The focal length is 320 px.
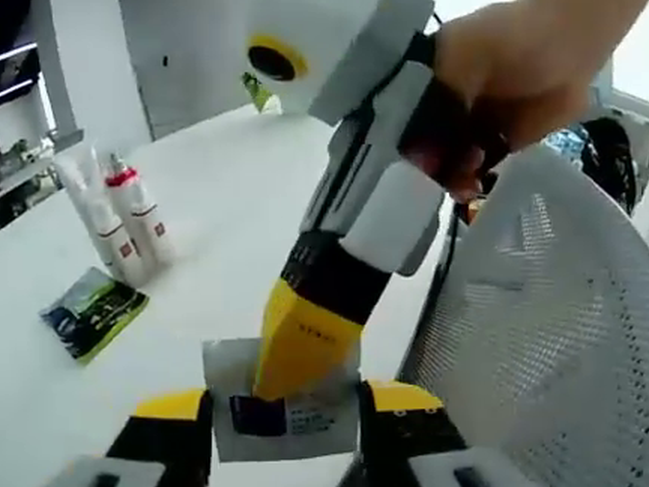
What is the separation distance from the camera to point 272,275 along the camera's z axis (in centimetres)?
34.0

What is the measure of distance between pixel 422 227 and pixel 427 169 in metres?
0.020

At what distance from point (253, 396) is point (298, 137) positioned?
803 millimetres

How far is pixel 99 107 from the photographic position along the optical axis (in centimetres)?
214.8

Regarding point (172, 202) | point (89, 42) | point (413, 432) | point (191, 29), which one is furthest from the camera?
point (191, 29)

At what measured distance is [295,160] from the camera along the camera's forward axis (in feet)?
2.164

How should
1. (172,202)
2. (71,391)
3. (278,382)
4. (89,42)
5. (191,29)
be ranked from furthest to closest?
(191,29) > (89,42) > (172,202) > (71,391) > (278,382)

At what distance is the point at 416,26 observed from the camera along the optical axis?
92 millimetres

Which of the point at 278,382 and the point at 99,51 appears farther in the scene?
the point at 99,51

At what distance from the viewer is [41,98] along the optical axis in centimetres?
327.5

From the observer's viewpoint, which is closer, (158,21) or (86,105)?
(86,105)

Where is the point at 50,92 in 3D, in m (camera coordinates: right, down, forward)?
(-2.586, -1.486, 1.923)

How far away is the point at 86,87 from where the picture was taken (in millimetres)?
1957

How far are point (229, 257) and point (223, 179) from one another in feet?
0.970

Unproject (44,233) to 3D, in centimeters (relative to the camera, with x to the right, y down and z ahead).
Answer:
(-65.0, -2.2, 52.6)

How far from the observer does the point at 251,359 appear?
11.4 centimetres

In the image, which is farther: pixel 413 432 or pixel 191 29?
pixel 191 29

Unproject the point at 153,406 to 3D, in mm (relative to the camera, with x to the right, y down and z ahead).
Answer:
(-50, 50, 77)

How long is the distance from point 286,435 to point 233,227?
0.366 m

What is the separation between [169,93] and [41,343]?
357.7cm

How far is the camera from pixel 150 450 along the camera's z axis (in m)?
0.056

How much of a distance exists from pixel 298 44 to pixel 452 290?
0.821 feet

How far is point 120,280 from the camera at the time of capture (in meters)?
0.335
